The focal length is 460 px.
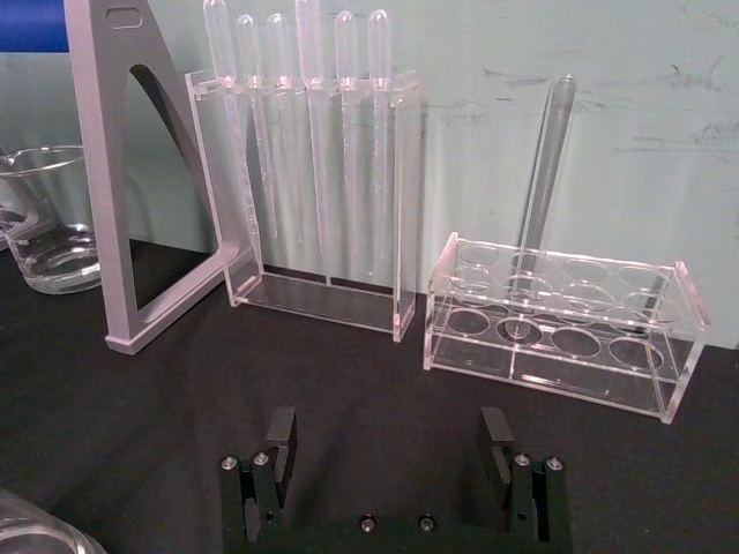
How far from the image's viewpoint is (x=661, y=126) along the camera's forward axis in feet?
0.920

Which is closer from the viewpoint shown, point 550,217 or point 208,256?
point 550,217

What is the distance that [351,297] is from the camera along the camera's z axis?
1.297 feet

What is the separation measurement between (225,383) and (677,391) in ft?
0.921

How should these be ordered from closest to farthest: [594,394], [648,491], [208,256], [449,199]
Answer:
[648,491] → [594,394] → [449,199] → [208,256]

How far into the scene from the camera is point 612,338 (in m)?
0.326

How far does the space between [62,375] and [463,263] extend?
309mm

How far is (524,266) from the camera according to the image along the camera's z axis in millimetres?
346

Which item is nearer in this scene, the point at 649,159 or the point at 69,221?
the point at 649,159

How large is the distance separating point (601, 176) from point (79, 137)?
0.502 metres

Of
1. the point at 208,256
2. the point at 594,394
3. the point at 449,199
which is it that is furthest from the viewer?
the point at 208,256

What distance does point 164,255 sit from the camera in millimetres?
481

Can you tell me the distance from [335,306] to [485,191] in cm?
15.2

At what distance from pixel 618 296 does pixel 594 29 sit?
181mm

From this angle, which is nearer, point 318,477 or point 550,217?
point 318,477

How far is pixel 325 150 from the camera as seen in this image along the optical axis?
364mm

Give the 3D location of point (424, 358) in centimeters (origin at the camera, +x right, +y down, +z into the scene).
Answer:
(4.0, 5.6, 31.6)

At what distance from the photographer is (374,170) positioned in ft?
1.183

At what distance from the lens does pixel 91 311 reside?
39.2cm

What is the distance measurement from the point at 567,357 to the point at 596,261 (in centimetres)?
7.5

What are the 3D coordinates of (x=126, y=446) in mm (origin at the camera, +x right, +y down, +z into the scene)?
(-142, 100, 267)

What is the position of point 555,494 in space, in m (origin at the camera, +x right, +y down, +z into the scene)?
(0.054, 0.062, 0.128)

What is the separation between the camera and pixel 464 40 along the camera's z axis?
11.69 inches
